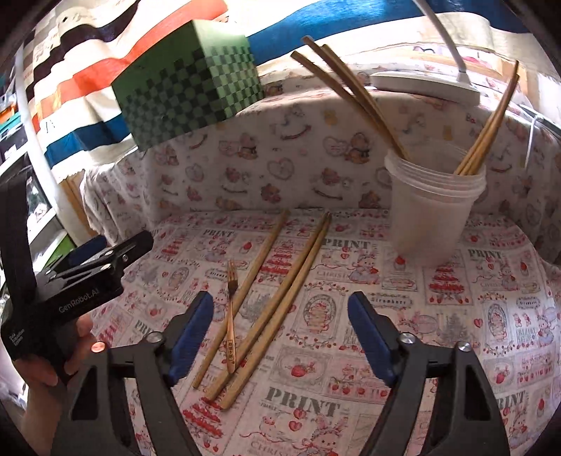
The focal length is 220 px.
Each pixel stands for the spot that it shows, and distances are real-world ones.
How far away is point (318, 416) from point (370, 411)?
36 mm

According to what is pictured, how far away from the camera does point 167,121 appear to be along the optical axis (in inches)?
8.54

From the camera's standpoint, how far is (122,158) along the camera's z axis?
32.3cm

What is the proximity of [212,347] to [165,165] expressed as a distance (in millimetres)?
278

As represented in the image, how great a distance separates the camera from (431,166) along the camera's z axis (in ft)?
0.613

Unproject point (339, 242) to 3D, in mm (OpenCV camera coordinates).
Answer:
(65, 6, 231)

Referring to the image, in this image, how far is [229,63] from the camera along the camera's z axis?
189 millimetres

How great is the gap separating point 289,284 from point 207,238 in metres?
0.151

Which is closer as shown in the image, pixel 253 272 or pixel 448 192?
pixel 448 192

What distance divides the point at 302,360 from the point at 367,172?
0.669 ft

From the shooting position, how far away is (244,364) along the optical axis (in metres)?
0.150

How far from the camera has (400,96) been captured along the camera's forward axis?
6.16 inches

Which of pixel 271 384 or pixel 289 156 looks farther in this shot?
pixel 289 156

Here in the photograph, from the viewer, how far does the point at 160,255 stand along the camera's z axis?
0.951ft

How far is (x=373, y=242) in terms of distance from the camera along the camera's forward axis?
0.218 meters

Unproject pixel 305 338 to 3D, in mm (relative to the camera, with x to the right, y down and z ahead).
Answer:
(20, 82, 158)

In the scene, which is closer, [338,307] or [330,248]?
[338,307]

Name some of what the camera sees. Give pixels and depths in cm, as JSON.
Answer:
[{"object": "small fork", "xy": [230, 316], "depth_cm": 18.3}, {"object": "printed tablecloth", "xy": [351, 403], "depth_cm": 10.9}, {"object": "translucent plastic cup", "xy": [431, 210], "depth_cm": 13.6}]
